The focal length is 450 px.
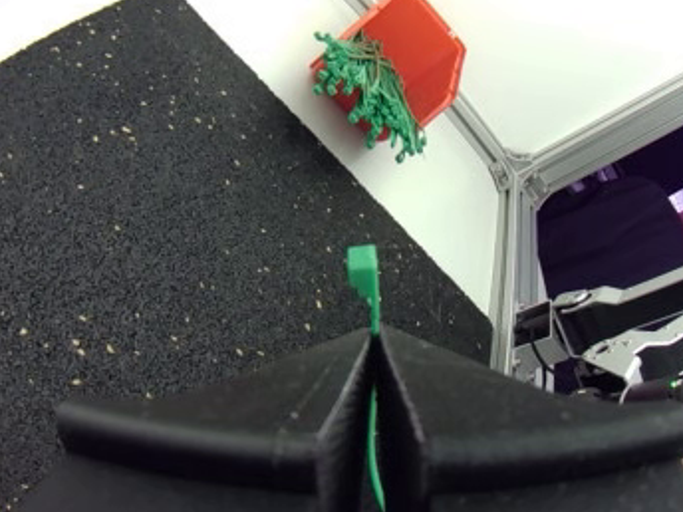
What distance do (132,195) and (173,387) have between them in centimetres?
13.8

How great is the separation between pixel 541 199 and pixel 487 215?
0.525ft

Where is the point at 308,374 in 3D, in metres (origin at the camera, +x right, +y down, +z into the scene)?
(-0.005, 0.018, 0.068)

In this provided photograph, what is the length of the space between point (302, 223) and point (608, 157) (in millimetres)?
639

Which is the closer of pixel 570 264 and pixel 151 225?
pixel 151 225

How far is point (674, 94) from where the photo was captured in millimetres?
596

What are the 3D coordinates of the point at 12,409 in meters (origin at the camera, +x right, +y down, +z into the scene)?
(-0.187, 0.091, 0.195)

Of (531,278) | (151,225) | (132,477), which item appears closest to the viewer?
(132,477)

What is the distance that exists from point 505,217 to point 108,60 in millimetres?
654

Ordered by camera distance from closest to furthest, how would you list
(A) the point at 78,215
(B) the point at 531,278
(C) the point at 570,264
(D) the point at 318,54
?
(A) the point at 78,215 → (D) the point at 318,54 → (B) the point at 531,278 → (C) the point at 570,264

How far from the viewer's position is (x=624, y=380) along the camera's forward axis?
276 mm

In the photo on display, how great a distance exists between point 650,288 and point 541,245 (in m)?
0.65

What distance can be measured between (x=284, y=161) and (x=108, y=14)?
224 mm

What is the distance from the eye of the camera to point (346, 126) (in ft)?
1.77

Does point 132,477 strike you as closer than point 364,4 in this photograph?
Yes

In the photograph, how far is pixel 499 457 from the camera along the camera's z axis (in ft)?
0.12

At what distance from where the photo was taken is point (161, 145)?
1.084 feet

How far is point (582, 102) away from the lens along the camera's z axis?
0.71m

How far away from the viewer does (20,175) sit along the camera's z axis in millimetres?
240

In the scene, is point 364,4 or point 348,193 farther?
point 364,4

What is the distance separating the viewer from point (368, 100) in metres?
0.40

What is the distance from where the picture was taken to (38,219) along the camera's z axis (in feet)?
0.80

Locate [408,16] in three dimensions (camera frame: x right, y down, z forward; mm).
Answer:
(95, -352, 591)
